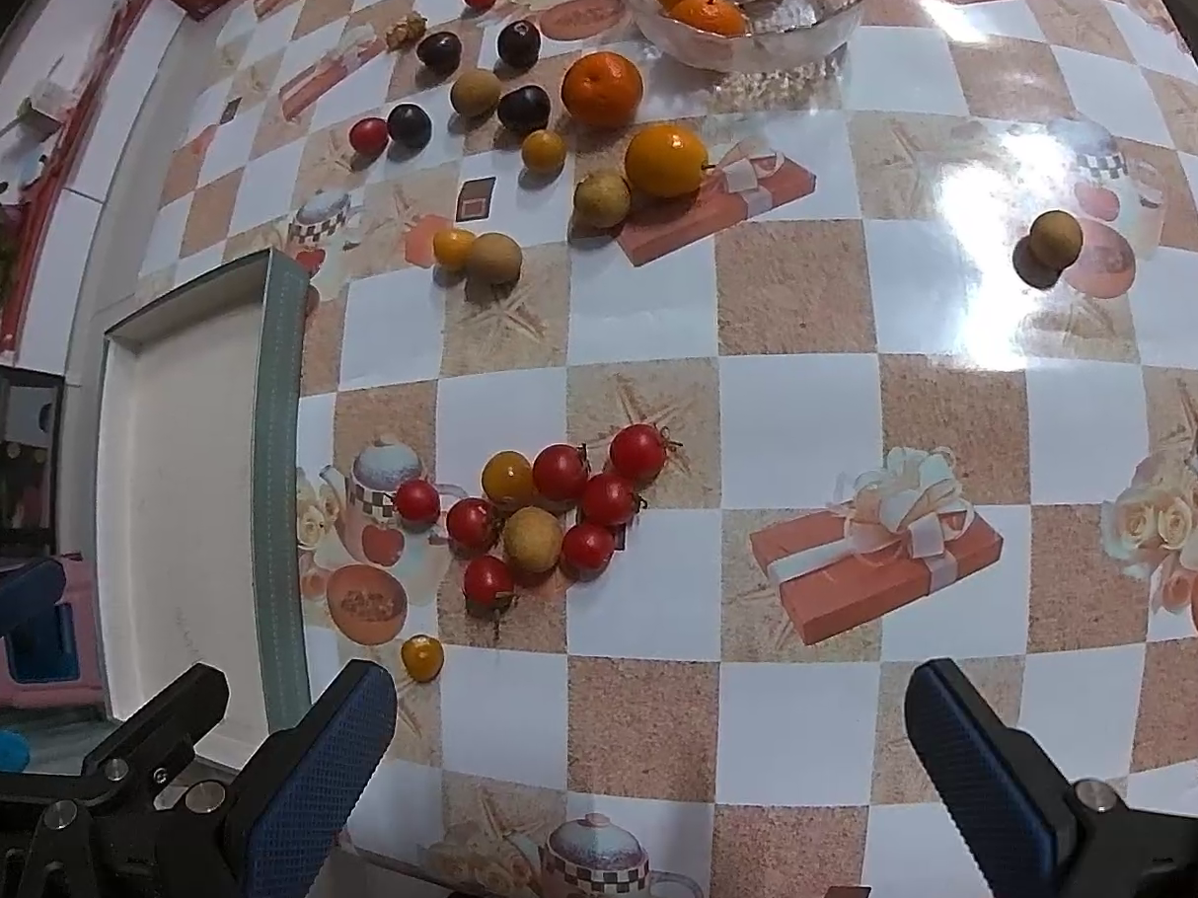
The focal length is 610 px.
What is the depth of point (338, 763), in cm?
8.2
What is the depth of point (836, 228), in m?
0.240
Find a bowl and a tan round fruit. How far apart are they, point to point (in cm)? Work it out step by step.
Bowl: at (791, 35), depth ≈ 20.0 cm
Tan round fruit: at (534, 538), depth ≈ 24.0 cm
Gap in the image plane ≈ 23.9 cm
Depth gap = 24.0 - 20.0 = 4.0 cm
Straight-line distance = sqrt(gap in the image plane^2 + depth gap^2) = sqrt(23.9^2 + 4.0^2) = 24.2 cm
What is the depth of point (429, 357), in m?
0.280
